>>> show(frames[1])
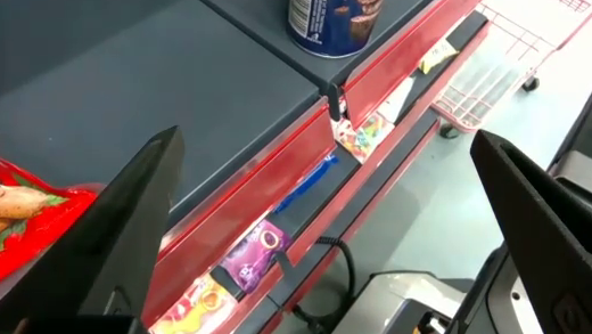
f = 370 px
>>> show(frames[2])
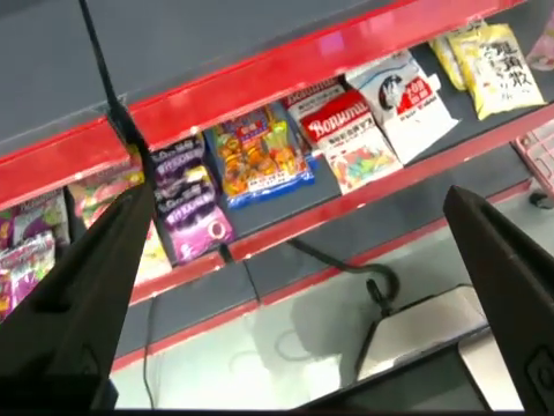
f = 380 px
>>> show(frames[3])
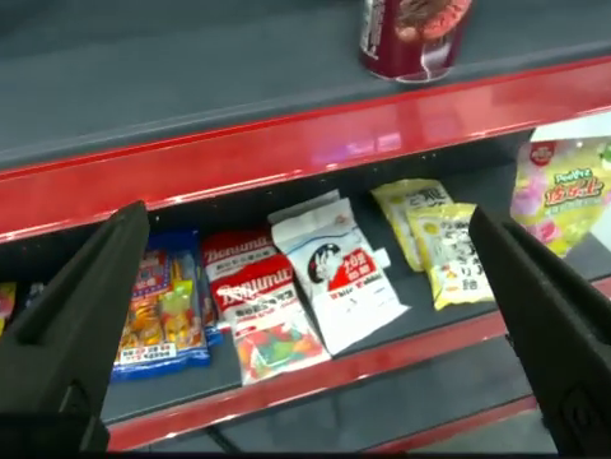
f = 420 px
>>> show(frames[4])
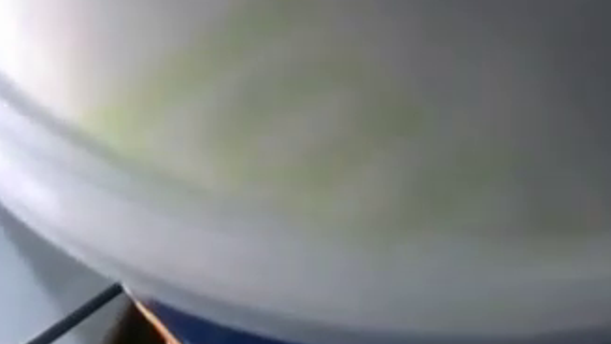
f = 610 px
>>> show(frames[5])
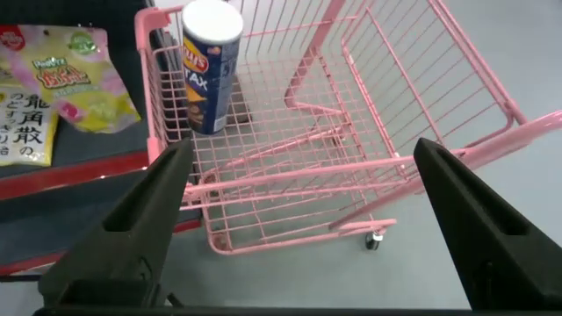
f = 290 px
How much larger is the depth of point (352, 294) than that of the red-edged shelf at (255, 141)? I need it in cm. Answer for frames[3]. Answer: 37.0
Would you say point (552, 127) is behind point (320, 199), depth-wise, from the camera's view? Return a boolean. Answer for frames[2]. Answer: true
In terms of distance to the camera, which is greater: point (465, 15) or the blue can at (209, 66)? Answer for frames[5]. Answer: point (465, 15)
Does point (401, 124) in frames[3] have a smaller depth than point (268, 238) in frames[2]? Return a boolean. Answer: true
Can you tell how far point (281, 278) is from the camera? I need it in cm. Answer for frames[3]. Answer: 62.3
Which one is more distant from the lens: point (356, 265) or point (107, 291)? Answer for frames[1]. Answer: point (356, 265)
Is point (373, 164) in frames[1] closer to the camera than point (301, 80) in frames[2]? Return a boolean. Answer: false
